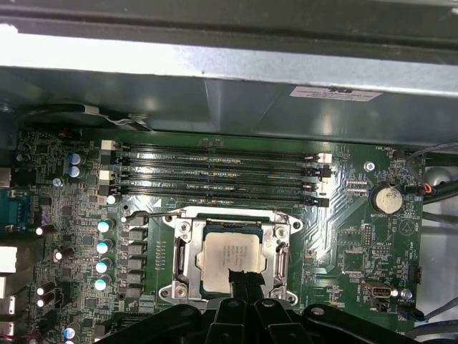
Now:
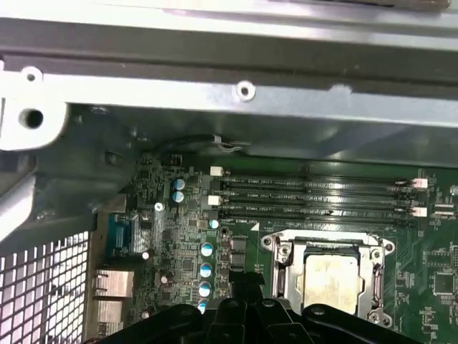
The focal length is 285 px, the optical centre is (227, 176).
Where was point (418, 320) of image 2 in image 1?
[325, 299]
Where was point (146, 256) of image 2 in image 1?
[40, 232]
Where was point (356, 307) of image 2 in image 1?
hidden
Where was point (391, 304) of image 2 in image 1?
[297, 283]
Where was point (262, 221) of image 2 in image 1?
[164, 198]
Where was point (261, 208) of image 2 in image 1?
[163, 184]
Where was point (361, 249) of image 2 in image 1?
[263, 226]
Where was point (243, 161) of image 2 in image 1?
[143, 135]
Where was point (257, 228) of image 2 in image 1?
[159, 205]
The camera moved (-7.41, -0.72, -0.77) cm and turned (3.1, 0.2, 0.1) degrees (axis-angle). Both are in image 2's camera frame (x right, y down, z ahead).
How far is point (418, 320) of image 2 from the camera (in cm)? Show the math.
Same point in image 1: (325, 299)
Lens distortion: small
Corrected for the turn = (325, 299) rotated by (-3.1, -0.2, -0.1) degrees = (327, 317)
Disparity in x = 327 - 418 = -91 px
Pixels from centre = 327 - 227 = 100 px
Depth = (focal length * move right - pixels from centre * move ahead) / disparity = (285 * (-7.41) - 100 * (-0.77)) / (-91) = (-2111.85 - (-77)) / (-91) = -2034.85 / (-91) = 22.4 cm
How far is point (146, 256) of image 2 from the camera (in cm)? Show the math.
Same point in image 1: (40, 232)
Lens distortion: small
Corrected for the turn = (40, 232) rotated by (-3.1, -0.2, -0.1) degrees = (36, 249)
Disparity in x = 36 - 146 = -110 px
Pixels from centre = 36 - 227 = -191 px
Depth = (focal length * move right - pixels from centre * move ahead) / disparity = (285 * (-7.41) - (-191) * (-0.77)) / (-110) = (-2111.85 - 147.07) / (-110) = -2258.92 / (-110) = 20.5 cm
